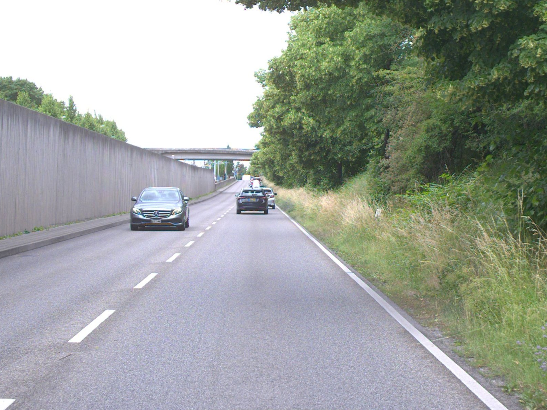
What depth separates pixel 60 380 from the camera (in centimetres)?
927

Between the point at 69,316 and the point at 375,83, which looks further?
the point at 375,83

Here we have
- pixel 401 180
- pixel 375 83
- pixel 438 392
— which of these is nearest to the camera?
pixel 438 392

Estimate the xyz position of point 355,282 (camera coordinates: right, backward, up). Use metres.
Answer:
(1.30, -18.75, -1.23)

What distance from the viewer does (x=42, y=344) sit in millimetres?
11171

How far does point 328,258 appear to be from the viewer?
24793 millimetres

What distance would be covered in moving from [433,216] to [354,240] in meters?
8.70

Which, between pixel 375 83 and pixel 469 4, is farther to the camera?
pixel 375 83

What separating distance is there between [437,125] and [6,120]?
1002cm

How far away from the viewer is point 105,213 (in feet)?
148

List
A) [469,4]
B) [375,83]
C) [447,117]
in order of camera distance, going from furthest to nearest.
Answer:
[375,83] → [447,117] → [469,4]

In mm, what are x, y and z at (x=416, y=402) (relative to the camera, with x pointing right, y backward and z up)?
(1031, -8441, -1412)

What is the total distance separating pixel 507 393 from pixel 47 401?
3398 mm

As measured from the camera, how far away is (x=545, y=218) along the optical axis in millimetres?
15422

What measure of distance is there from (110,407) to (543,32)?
8.06m

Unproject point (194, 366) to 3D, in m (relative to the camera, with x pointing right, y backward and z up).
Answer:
(-0.67, -9.95, -1.36)

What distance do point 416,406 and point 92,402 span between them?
7.46 feet

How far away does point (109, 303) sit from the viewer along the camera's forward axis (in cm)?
1505

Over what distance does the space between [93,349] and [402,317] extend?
4.17m

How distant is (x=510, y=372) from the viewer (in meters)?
9.75

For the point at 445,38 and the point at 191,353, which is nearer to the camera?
the point at 191,353

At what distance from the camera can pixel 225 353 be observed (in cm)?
1072

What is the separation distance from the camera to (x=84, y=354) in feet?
34.5
